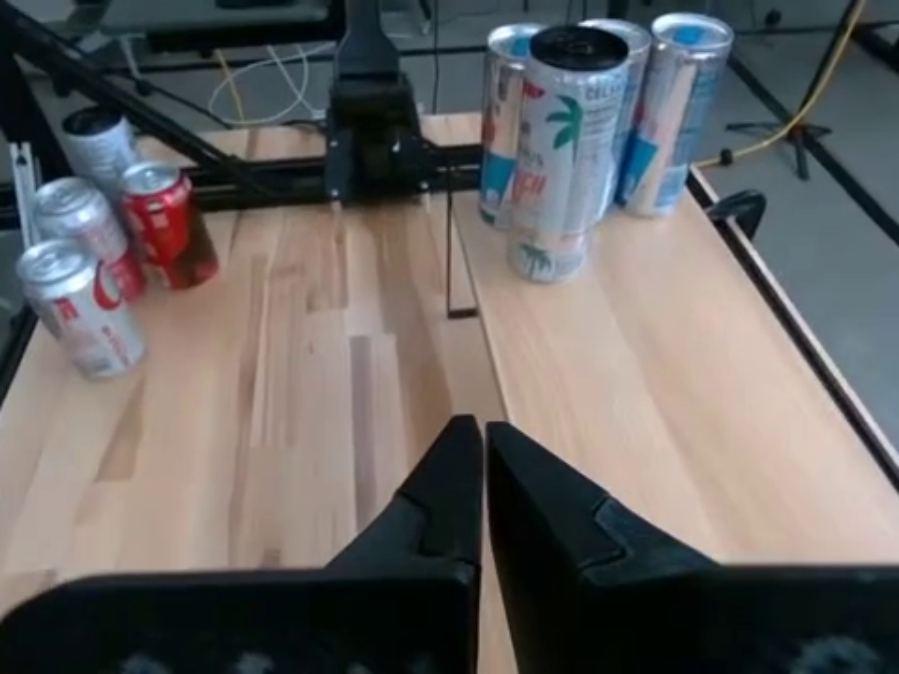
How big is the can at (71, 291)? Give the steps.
Real size ≈ 12.9 cm
Endpoints: (41, 244), (123, 372)
Size in the image = sqrt((123 - 41)^2 + (372 - 244)^2) = 152 px
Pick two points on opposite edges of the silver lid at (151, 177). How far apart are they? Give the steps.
Real size ≈ 5.3 cm
Endpoints: (122, 177), (180, 177)
Size in the image = 180 - 122 = 58 px
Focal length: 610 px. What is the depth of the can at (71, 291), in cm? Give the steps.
Depth = focal length * real size / size in the image = 610 * 12.9 / 152 = 51.8 cm
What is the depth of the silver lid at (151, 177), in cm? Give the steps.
Depth = focal length * real size / size in the image = 610 * 5.3 / 58 = 55.7 cm
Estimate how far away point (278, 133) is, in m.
0.841
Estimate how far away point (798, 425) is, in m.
0.353
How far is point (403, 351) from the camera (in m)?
0.584
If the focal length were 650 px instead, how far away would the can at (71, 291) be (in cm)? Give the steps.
Depth = focal length * real size / size in the image = 650 * 12.9 / 152 = 55.2 cm
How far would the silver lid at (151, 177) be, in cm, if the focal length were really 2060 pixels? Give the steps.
Depth = focal length * real size / size in the image = 2060 * 5.3 / 58 = 188.2 cm
